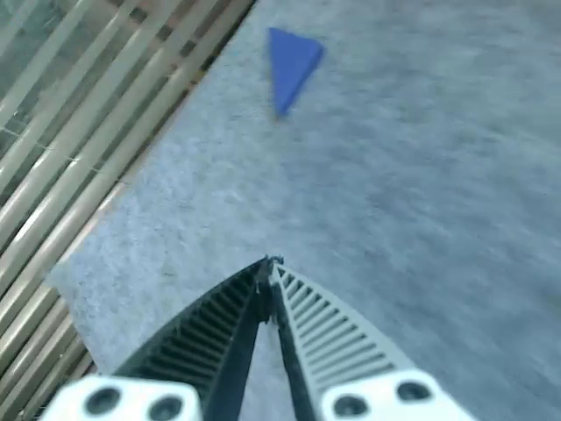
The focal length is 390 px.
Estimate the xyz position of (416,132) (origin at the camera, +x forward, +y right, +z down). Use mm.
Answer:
(203, 70, -40)

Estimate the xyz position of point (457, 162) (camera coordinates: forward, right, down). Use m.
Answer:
(0.188, 0.083, -0.023)

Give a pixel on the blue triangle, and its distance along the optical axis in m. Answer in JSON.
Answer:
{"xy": [292, 59], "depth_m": 0.264}

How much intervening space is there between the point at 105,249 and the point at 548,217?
296mm

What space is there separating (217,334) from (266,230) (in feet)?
0.46

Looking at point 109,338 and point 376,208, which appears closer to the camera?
point 376,208

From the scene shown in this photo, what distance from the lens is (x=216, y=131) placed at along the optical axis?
28.5 centimetres

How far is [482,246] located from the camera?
0.550 feet

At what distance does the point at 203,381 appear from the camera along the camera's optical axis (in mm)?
83

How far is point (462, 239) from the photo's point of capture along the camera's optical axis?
173mm

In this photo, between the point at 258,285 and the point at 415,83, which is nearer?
the point at 258,285

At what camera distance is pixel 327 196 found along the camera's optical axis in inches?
8.69

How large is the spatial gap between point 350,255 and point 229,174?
0.349ft

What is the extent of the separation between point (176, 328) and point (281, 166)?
160 millimetres

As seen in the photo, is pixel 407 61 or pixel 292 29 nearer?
pixel 407 61

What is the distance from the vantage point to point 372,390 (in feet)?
0.24

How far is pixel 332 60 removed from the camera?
0.25 metres

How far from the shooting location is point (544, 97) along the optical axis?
0.18m
